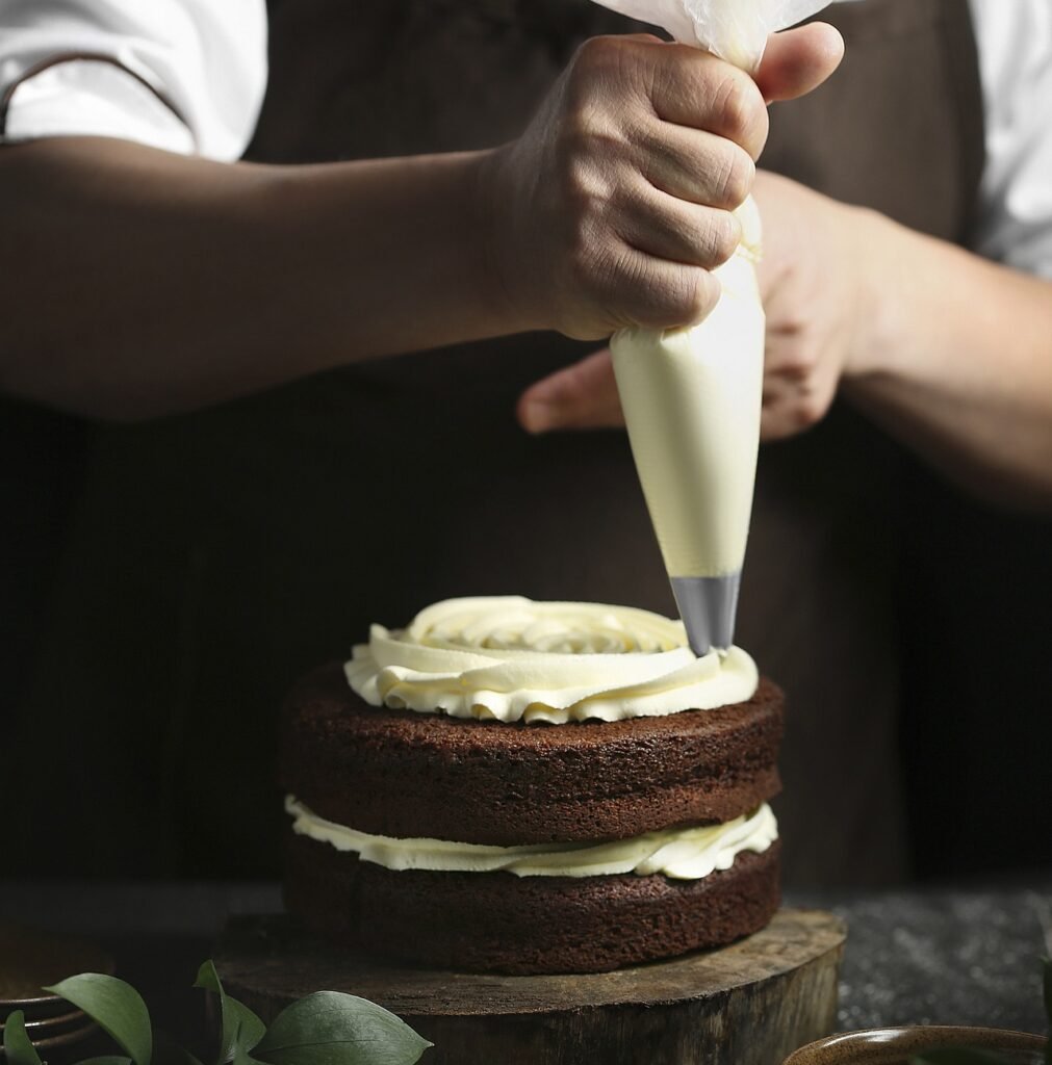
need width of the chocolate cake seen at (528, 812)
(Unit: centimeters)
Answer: Approx. 14.9 centimeters
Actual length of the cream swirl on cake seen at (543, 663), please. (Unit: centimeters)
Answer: Approx. 12.9 centimeters
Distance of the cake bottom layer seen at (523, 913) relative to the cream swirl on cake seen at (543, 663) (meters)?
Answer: Approx. 0.077 meters
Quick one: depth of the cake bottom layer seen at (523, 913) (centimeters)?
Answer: Approx. 64.8 centimeters
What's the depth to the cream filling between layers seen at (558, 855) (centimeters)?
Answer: Approx. 65.6 centimeters
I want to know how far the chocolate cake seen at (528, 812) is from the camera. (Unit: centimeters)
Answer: Approx. 64.6 centimeters
